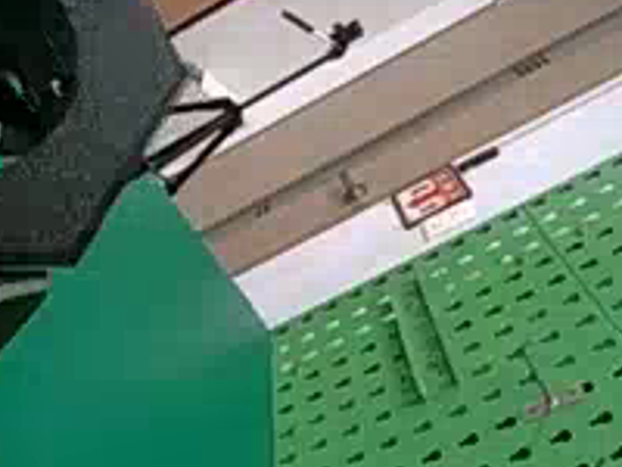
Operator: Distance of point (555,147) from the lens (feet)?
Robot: 4.8 feet
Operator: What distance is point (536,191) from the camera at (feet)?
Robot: 4.5 feet
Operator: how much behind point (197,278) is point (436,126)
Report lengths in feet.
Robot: 2.7 feet
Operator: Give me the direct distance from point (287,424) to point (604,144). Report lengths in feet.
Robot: 2.9 feet
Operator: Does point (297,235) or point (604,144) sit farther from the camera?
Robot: point (297,235)
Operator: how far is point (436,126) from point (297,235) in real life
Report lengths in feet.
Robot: 1.7 feet
